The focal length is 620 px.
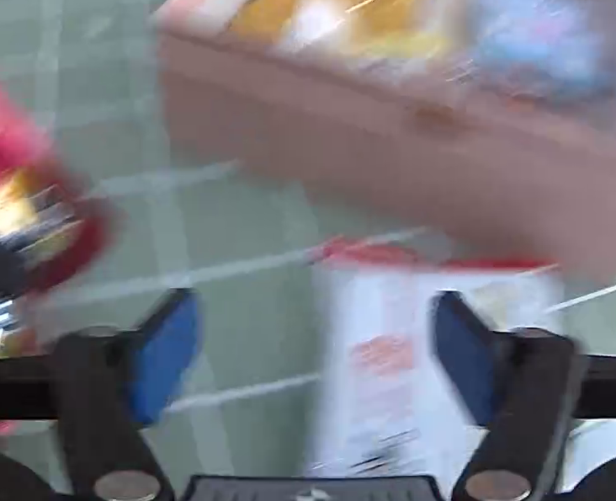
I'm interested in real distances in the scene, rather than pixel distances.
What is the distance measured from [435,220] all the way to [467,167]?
32mm

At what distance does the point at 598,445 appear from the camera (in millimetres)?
198

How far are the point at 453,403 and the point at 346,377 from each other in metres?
0.035

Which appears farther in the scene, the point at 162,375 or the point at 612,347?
the point at 612,347

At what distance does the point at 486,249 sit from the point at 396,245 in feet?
0.121

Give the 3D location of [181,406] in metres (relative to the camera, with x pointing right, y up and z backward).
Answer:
(-0.041, -0.052, -0.202)

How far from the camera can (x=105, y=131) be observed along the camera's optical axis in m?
0.268

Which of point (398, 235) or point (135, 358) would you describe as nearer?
point (135, 358)

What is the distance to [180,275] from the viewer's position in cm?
23.0

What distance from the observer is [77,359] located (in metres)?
0.086

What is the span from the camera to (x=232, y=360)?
0.213 metres

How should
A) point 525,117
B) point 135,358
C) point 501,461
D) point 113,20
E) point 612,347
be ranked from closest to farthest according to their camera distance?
point 501,461
point 135,358
point 525,117
point 612,347
point 113,20

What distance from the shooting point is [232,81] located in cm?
22.4

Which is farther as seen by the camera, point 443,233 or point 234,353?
point 443,233

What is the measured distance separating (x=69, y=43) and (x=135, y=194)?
0.115m

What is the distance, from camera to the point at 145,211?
24.5 cm

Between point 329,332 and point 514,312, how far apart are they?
6.6 centimetres

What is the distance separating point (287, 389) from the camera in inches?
8.22

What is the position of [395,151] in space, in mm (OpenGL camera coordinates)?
(32, 35, -223)

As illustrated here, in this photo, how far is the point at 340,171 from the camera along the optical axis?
0.789ft

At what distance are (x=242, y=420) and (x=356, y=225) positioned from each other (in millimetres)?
92

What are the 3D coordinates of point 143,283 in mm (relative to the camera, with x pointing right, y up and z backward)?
(-60, -13, -227)

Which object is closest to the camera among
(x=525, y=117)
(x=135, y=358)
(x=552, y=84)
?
(x=135, y=358)
